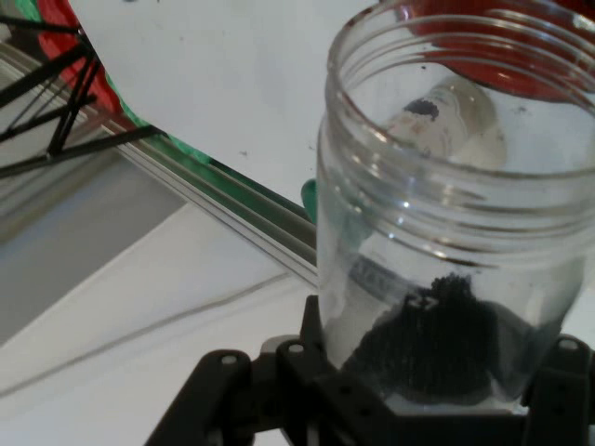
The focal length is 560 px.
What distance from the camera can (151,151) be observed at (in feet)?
3.130

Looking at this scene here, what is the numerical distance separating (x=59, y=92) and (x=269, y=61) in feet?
2.467

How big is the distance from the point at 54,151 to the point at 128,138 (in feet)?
0.322

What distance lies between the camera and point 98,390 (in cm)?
70.3

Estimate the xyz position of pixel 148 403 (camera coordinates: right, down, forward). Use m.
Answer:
(-0.176, 0.213, 0.668)

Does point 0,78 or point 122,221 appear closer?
point 122,221

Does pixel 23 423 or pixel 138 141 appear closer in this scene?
pixel 23 423

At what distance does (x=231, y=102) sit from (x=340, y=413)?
444 millimetres

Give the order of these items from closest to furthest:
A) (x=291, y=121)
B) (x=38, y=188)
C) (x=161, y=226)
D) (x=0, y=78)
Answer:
(x=291, y=121)
(x=161, y=226)
(x=38, y=188)
(x=0, y=78)

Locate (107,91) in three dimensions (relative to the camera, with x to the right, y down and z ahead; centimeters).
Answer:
(-33.2, -23.2, 98.9)

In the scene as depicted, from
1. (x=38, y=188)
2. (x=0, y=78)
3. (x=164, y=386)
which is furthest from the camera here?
(x=0, y=78)

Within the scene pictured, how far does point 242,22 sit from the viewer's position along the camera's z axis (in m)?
0.414

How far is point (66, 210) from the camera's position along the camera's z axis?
1.004 meters

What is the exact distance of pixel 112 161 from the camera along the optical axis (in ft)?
3.532

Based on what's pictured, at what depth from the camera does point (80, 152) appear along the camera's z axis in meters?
0.766

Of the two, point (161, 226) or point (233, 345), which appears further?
point (161, 226)

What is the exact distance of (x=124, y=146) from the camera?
3.365ft

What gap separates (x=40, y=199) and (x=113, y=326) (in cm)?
40.5

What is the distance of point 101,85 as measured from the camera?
0.971 meters

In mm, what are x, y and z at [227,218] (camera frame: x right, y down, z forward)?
(-101, -7, 807)

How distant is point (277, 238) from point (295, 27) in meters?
0.372

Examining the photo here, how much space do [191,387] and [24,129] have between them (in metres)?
0.949

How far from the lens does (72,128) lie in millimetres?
1062
